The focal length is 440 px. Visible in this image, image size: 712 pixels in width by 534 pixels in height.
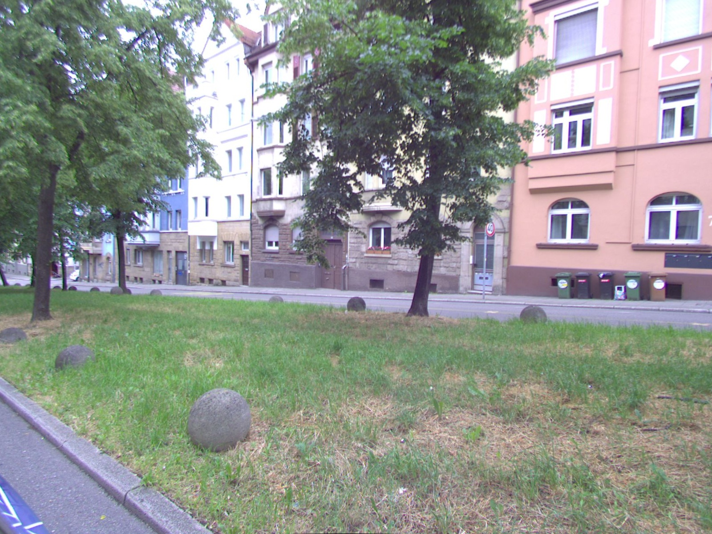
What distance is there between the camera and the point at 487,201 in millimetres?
7302

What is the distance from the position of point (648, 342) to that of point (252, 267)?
26422 millimetres

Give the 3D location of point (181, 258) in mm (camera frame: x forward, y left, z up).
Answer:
(36946, 14656, 664)

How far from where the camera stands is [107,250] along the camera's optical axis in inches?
1866

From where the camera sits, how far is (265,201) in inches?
1104

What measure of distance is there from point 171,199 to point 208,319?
30745 millimetres

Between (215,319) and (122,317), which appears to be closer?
(215,319)

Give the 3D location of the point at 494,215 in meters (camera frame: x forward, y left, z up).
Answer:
(7.47, -2.32, 0.85)

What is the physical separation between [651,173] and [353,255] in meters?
13.5

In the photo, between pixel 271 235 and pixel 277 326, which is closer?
pixel 277 326

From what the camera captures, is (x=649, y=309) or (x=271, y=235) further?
(x=271, y=235)

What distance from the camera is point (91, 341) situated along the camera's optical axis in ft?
26.7

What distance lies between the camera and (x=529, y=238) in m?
17.6

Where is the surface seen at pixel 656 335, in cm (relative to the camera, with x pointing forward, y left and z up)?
(627, -419, -93)

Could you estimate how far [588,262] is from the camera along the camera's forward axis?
16213mm

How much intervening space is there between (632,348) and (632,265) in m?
11.8

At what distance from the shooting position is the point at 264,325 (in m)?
7.74

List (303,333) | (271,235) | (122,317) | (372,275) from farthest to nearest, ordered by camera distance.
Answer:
(271,235) > (372,275) > (122,317) > (303,333)

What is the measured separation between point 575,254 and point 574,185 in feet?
8.03

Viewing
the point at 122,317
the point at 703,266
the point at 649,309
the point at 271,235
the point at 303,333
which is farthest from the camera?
the point at 271,235

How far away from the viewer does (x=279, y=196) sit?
90.8ft

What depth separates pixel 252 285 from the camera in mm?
29733

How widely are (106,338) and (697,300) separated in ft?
53.1
